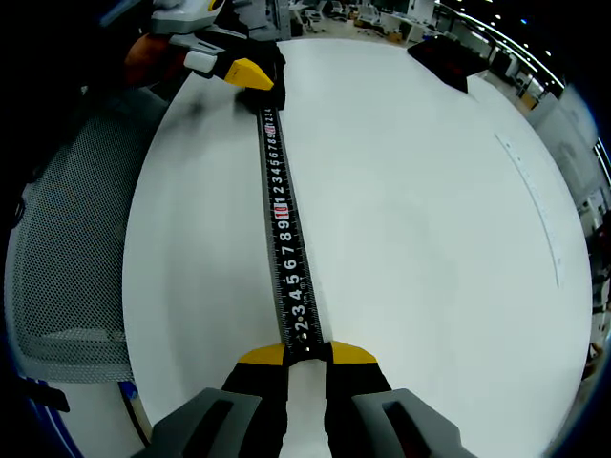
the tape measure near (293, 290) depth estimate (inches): 5
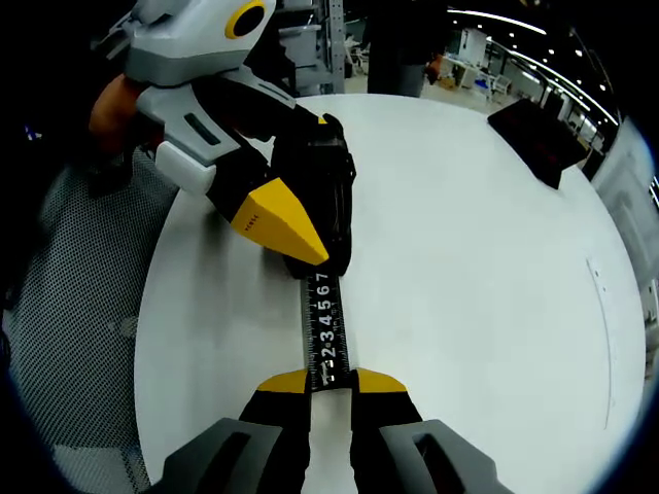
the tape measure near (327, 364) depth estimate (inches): 4
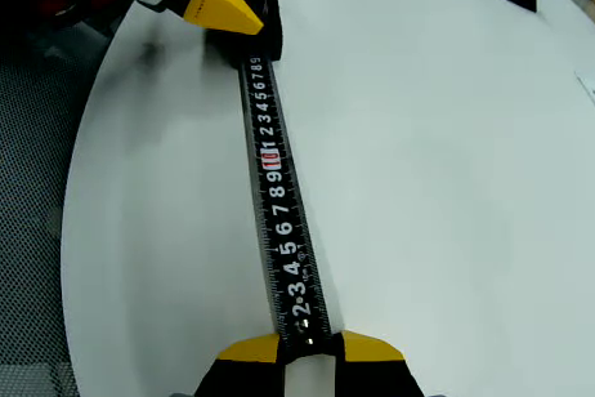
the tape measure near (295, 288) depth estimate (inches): 4
